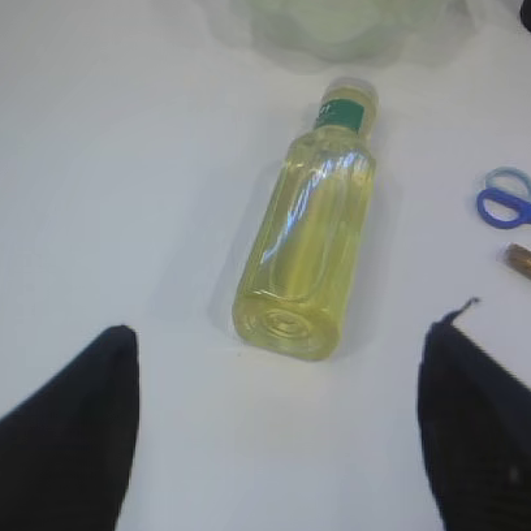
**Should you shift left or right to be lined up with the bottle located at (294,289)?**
Right.

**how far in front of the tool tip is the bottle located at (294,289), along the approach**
Approximately 20.2 centimeters.

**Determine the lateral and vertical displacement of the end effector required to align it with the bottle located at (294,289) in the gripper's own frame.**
1.1 centimeters right, 9.5 centimeters down.

